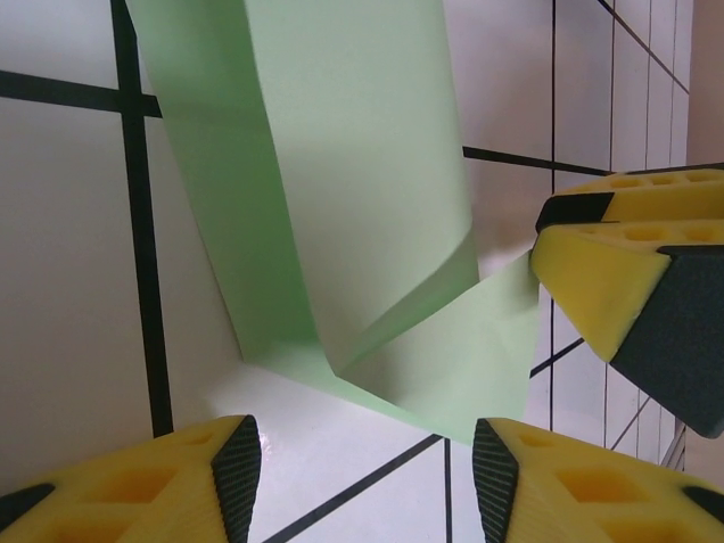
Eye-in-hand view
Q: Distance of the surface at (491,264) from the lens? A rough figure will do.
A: 7 inches
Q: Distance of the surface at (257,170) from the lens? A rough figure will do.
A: 4 inches
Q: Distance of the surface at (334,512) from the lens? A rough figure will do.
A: 5 inches
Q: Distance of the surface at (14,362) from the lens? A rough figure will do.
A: 3 inches
